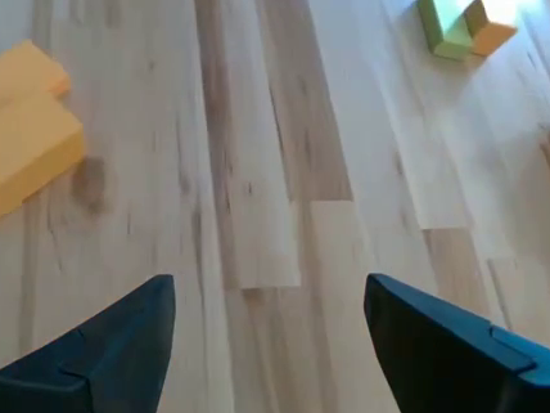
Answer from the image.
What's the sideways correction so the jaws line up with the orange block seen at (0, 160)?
left: 11.0 cm
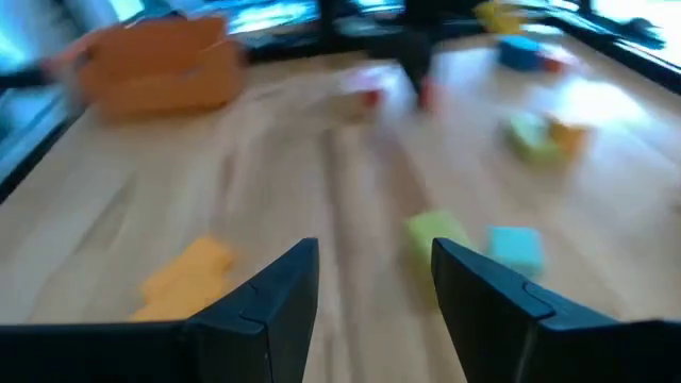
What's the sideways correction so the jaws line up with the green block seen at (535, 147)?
right: 16.0 cm
